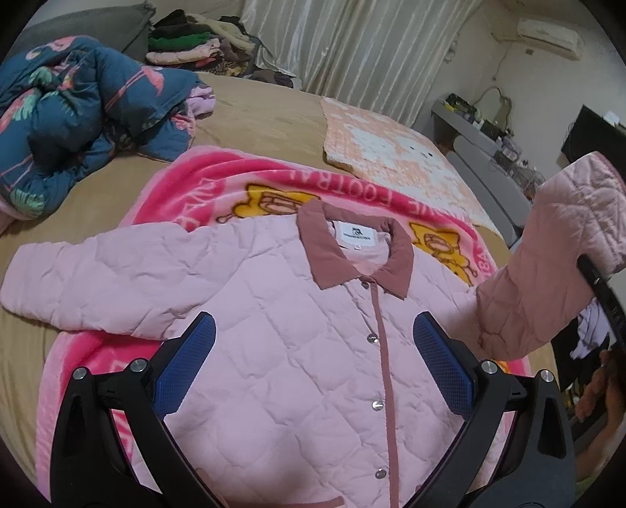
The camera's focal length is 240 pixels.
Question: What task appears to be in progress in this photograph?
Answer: Spreading out or folding a garment

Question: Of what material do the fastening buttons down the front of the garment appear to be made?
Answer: Shiny, silver-coloured metal

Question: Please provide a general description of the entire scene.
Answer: A pale pink quilted jacket with a darker collar lies spread over a bright pink blanket on a bed, with one sleeve raised at the right. A teal patterned bundle of bedding and a pile of clothes lie farther back on the bed. Behind them are a light curtain, a cluttered surface and a white air conditioner mounted on the wall.

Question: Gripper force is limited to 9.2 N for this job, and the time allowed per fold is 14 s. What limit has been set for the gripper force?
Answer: 9.2 N

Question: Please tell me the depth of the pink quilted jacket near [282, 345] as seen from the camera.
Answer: Around 11.4 inches.

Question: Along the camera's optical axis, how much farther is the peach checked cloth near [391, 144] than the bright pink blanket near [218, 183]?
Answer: Around 21.5 inches.

